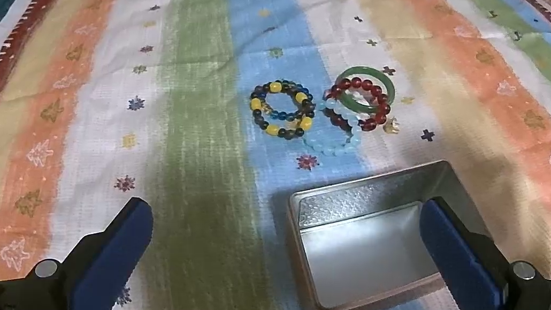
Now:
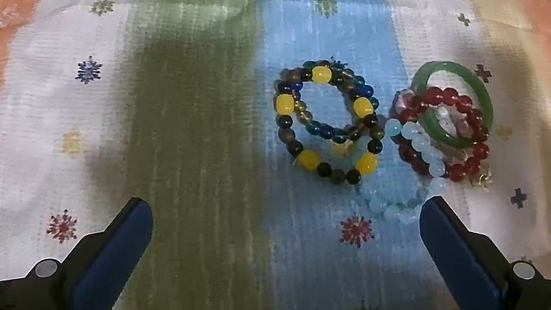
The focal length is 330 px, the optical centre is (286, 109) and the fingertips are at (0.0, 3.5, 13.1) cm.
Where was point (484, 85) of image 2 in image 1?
[388, 77]
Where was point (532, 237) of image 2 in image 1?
[444, 157]
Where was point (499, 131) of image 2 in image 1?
[403, 99]
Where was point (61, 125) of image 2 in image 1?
[120, 132]
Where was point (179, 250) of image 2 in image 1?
[200, 181]
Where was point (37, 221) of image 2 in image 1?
[106, 184]
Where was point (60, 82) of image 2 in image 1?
[116, 111]
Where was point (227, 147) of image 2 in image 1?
[225, 130]
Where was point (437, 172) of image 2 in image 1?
[355, 124]
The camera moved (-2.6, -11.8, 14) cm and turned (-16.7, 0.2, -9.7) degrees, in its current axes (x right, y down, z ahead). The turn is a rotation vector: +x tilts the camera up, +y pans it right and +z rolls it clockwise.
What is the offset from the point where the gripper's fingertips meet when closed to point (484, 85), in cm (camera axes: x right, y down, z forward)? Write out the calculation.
Match in image 1: (388, 77)
Lens distortion: noticeable, but triangulation still works here
With the camera's turn undone = (388, 77) rotated by (16.7, -0.2, 9.7) degrees = (406, -6)
Parallax in y = -6 - 85 = -91 px
Pixels from centre = -6 - 109 = -115 px
Depth = (focal length * move down - pixels from centre * move ahead) / parallax = (330 * (-11.8) - (-115) * 14) / (-91) = (-3894 - (-1610)) / (-91) = -2284 / (-91) = 25.1 cm
Right of the camera: about 17.3 cm
Down from the camera: about -2.1 cm
From the fingertips = (right, down, depth) - fingertips = (17.3, -2.1, 25.1) - (0.0, 3.5, 13.1) = (17.3, -5.6, 12.0) cm
Between the fingers? no
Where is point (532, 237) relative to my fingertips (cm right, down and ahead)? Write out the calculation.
Match in image 1: (444, 157)
Lens distortion: too large to triangulate
Depth: about 19.7 cm
Right of the camera: about 19.9 cm
Down from the camera: about 10.3 cm
From the fingertips = (right, down, depth) - fingertips = (19.9, 10.3, 19.7) - (0.0, 3.5, 13.1) = (19.9, 6.8, 6.6) cm
Between the fingers? no
